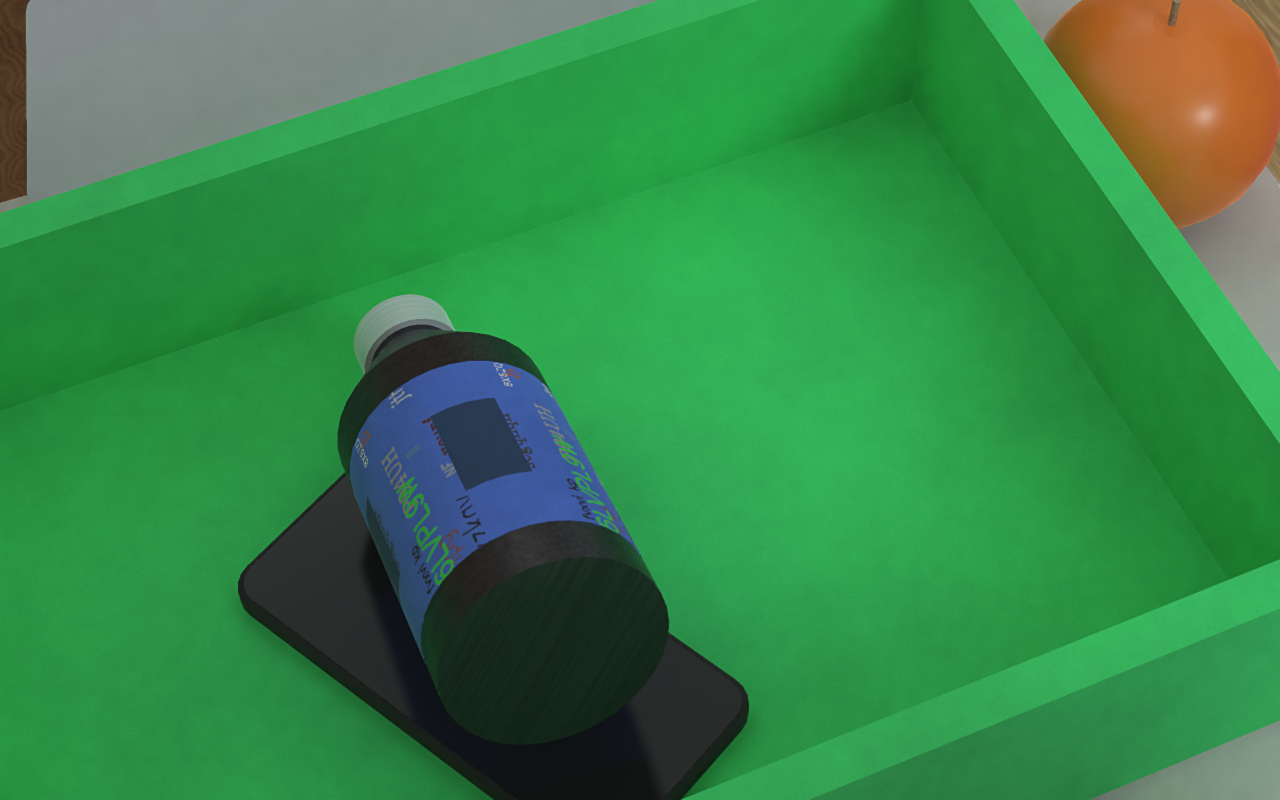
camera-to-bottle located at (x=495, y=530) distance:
63.4 cm.
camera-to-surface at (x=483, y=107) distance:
75.1 cm.
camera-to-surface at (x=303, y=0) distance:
87.0 cm.
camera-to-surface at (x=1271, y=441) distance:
67.5 cm.
